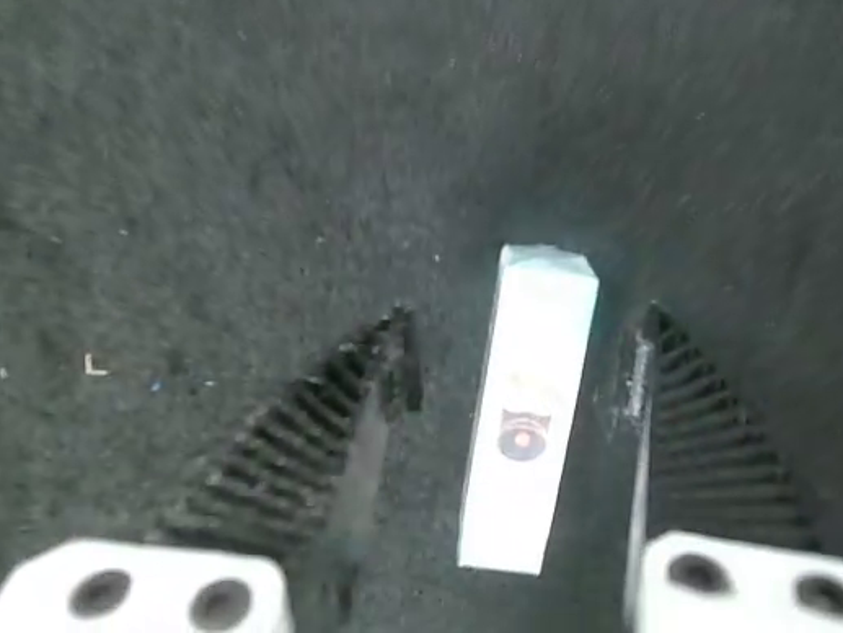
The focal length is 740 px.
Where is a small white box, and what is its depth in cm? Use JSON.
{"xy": [545, 297], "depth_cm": 12.6}
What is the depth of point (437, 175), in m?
0.137
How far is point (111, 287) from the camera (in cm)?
14.2
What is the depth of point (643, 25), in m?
0.130
